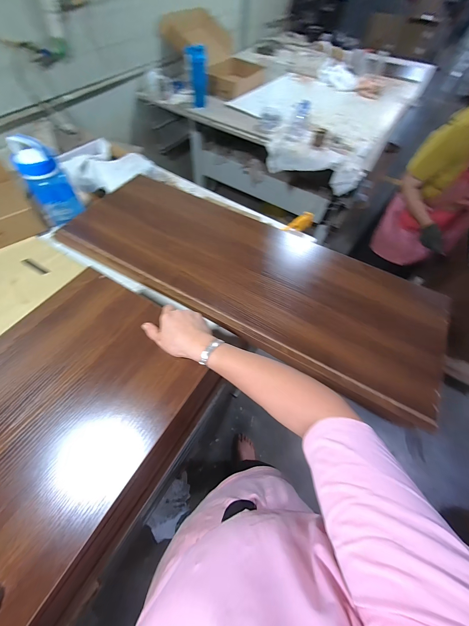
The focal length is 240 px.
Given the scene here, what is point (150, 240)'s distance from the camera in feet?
2.125

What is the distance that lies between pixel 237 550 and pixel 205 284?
472 mm

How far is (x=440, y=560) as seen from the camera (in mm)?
145

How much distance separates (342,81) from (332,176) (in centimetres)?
94.9

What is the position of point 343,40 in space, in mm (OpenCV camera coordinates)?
(822, -2049, 1795)

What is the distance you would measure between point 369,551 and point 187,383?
0.299m

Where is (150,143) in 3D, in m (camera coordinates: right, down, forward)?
(-0.568, -1.142, 1.613)

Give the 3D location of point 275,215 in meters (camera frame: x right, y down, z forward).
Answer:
(0.340, -0.796, 1.957)

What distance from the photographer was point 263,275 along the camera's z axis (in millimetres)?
615

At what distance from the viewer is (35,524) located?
0.305 meters

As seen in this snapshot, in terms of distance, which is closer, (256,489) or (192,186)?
(256,489)

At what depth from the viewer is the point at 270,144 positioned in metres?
1.184

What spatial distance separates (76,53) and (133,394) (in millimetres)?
1583

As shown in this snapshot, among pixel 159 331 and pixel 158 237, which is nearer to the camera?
pixel 159 331

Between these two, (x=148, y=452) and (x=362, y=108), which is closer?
(x=148, y=452)

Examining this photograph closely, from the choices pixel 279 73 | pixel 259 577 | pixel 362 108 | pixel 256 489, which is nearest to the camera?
pixel 259 577

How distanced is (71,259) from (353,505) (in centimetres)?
89.6

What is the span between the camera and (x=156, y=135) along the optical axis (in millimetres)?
1592

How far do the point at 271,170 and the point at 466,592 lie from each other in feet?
4.659

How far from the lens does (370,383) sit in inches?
19.23

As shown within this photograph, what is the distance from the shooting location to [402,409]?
0.453 metres

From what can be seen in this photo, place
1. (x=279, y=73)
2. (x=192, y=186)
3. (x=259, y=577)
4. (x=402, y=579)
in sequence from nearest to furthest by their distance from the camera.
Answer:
1. (x=402, y=579)
2. (x=259, y=577)
3. (x=192, y=186)
4. (x=279, y=73)

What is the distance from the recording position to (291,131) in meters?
1.219
